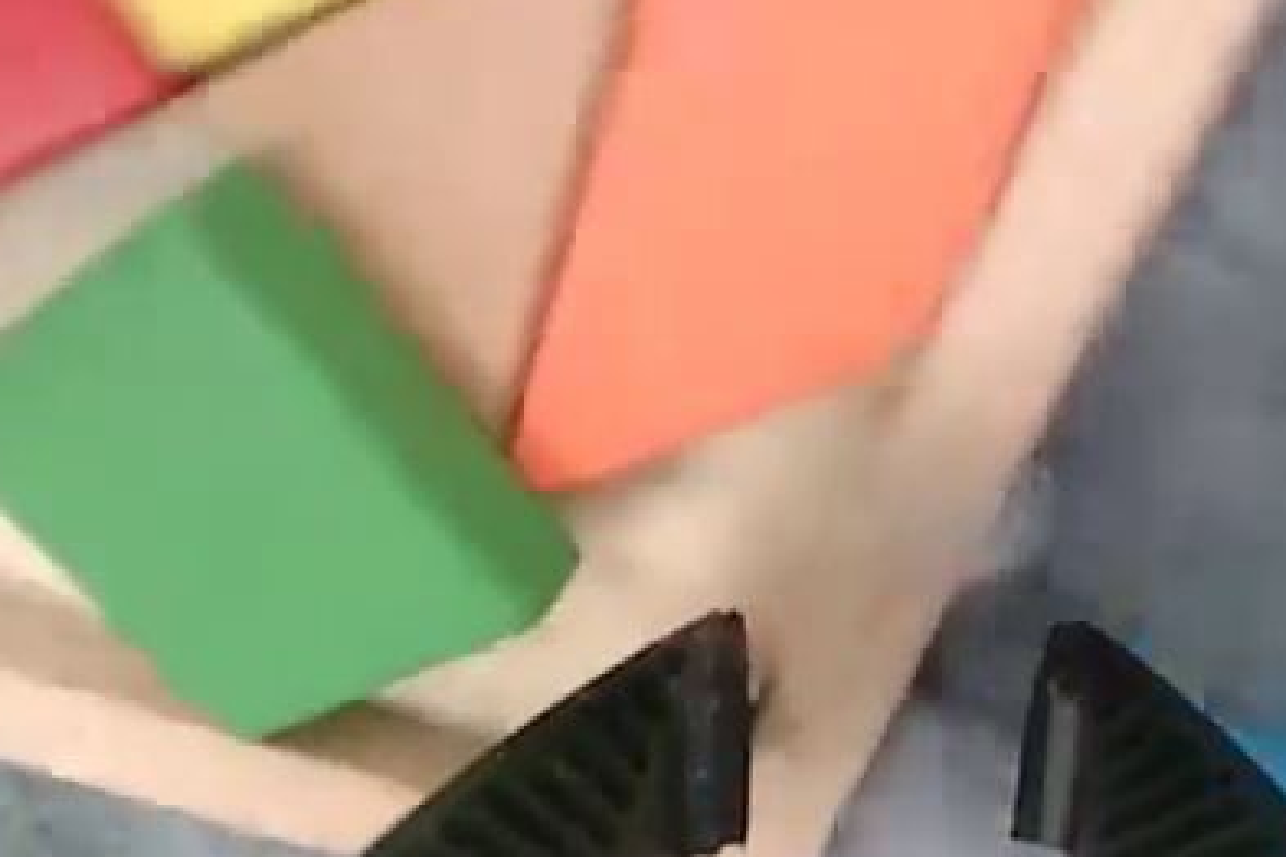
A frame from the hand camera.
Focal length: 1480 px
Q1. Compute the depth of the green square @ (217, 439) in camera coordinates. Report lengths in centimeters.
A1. 10.7 centimeters.

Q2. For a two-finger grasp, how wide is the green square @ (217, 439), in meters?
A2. 0.032 meters.

